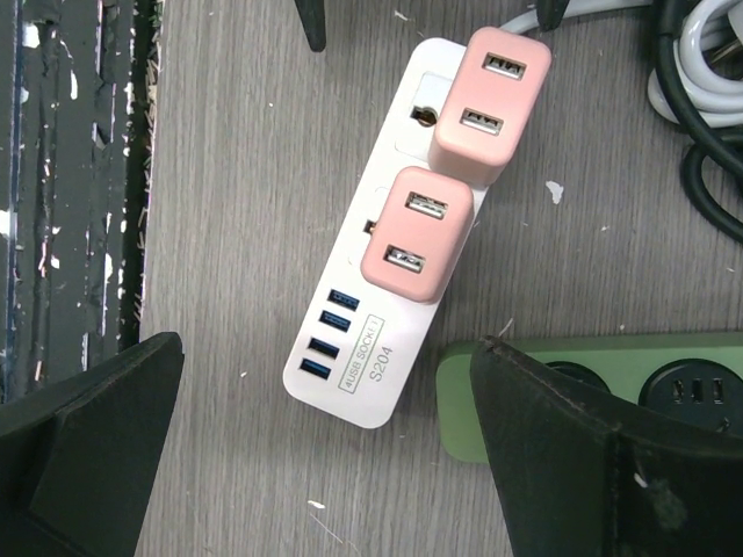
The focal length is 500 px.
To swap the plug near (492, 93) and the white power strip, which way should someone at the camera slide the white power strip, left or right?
right
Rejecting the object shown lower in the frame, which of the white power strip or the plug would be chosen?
the plug
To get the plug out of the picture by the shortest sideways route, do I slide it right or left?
right
